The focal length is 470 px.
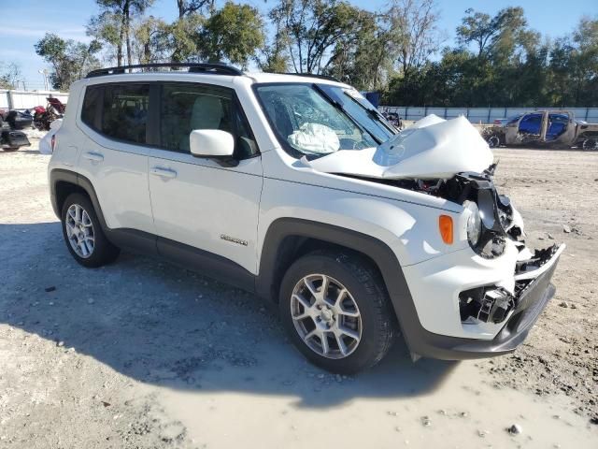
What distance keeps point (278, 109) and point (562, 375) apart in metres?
2.63

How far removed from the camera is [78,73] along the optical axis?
157ft

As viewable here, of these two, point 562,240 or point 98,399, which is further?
point 562,240

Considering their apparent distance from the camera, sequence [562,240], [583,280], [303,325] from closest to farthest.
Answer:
[303,325]
[583,280]
[562,240]

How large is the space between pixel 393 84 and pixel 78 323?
4956 cm

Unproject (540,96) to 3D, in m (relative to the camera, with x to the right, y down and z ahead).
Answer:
(24.08, -12.72, 47.34)

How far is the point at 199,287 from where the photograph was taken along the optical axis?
4.39 meters

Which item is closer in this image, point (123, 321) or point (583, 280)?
point (123, 321)

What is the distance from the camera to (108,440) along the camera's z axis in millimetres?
2549

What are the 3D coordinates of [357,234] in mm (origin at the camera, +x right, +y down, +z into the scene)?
(336, 56, 2730)

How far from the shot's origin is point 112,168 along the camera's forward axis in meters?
4.16

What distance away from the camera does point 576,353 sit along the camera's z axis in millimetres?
3391

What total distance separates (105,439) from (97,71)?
347 centimetres

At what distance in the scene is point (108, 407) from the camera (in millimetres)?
2805

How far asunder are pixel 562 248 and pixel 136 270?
378 cm

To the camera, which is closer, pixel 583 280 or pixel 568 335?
pixel 568 335

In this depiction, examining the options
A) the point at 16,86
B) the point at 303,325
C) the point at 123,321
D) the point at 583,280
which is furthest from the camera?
the point at 16,86

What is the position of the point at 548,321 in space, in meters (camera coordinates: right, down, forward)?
(2.03, 0.79, 3.86)

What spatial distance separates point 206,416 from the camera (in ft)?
8.90

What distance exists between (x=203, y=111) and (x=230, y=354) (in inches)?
71.2

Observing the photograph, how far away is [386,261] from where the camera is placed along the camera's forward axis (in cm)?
265

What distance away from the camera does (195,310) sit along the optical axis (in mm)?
3980

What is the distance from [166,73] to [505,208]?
9.30 ft
